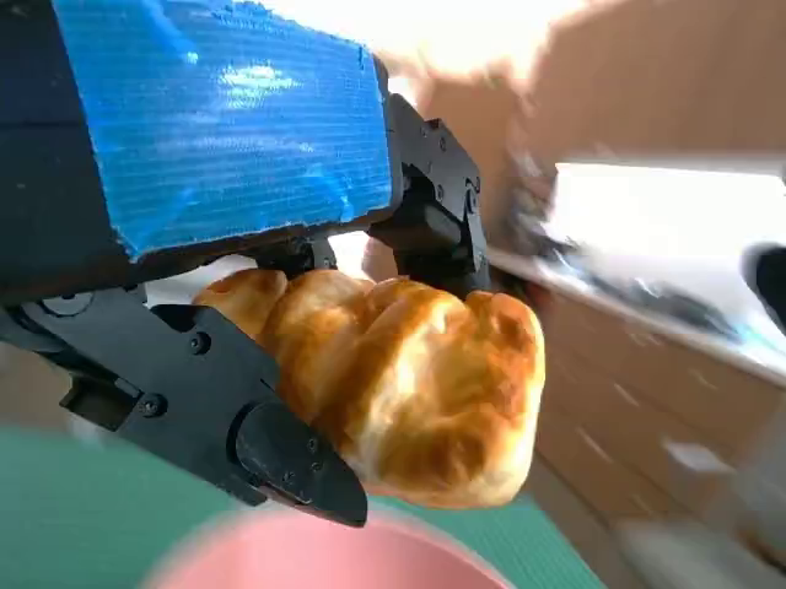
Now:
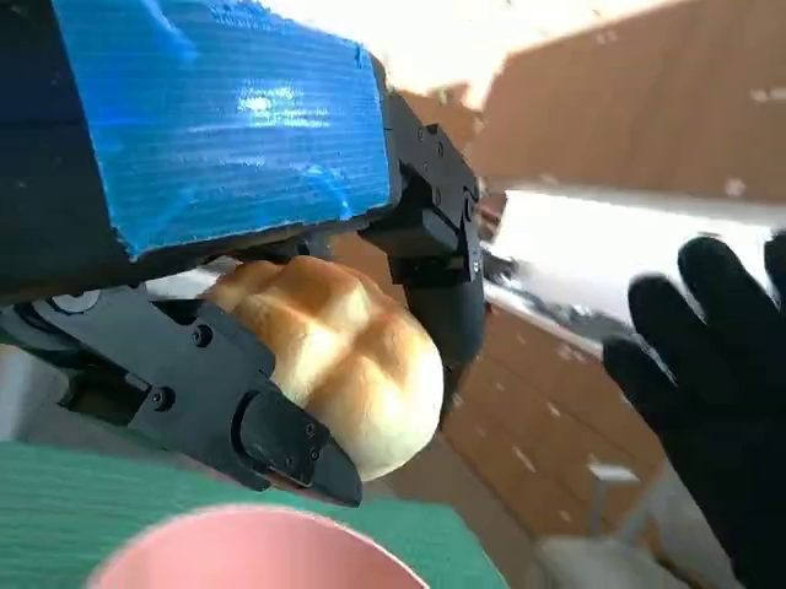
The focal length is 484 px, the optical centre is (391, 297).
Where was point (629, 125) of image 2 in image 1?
[692, 84]
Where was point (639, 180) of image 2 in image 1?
[706, 143]
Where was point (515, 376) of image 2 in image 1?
[579, 360]
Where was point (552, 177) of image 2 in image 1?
[607, 149]
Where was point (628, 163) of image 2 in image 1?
[692, 126]
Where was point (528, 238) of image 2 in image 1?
[585, 216]
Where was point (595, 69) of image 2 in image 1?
[649, 28]
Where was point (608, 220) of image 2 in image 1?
[673, 189]
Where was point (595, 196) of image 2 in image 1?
[656, 165]
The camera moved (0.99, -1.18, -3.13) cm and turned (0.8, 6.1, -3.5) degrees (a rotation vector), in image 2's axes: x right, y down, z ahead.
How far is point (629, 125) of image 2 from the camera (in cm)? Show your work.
Same point in image 1: (692, 84)
Lens distortion: small
Corrected for the turn = (692, 84) rotated by (-0.8, -6.1, 3.5) degrees = (634, 120)
Shift in x = 634 - 629 = 5 px, too small to triangulate
Depth ≈ 217.3 cm
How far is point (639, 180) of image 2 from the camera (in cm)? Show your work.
Same point in image 1: (706, 143)
Lens distortion: small
Corrected for the turn = (706, 143) rotated by (-0.8, -6.1, 3.5) degrees = (644, 176)
Shift in x = 644 - 639 = 5 px, too small to triangulate
Depth ≈ 206.1 cm
